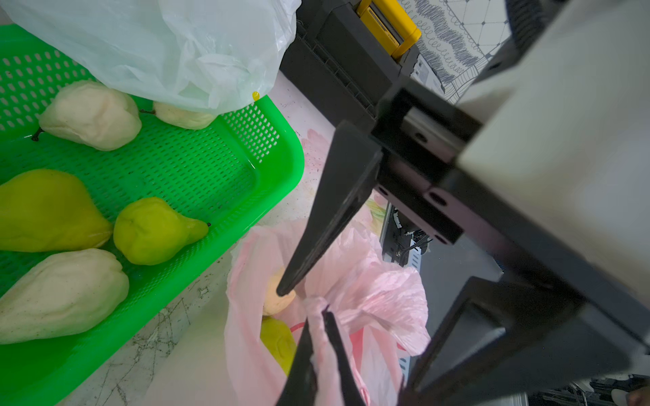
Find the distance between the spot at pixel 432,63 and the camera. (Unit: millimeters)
around 583 mm
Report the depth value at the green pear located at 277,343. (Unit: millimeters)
around 276 mm
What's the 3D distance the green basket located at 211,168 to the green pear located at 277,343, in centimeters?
around 25.0 cm
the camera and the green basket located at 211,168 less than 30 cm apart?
no
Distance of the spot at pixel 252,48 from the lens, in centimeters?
around 29.7 cm
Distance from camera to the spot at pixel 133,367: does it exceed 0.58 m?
no
